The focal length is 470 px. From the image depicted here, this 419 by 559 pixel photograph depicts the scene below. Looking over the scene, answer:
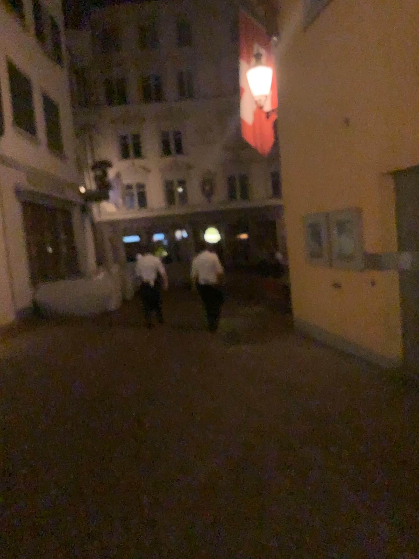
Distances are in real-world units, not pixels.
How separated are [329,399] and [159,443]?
1660 millimetres

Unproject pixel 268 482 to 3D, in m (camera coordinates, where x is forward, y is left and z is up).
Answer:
(2.97, -0.38, -1.31)

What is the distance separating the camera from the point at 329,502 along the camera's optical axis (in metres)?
2.69

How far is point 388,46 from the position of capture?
4.35 meters

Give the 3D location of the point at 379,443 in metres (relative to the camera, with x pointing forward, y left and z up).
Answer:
(3.37, -1.22, -1.21)

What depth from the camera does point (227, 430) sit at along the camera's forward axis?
12.7 ft

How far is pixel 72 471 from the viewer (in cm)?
333

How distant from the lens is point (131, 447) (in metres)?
3.65

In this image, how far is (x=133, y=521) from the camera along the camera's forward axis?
2.66 metres

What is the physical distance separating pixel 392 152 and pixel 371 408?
2.36m

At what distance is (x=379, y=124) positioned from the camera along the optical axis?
4602 mm

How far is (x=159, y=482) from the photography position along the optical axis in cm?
308

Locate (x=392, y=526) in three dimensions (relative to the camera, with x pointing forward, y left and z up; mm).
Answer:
(2445, -951, -1304)

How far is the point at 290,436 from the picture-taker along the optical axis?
3639 mm
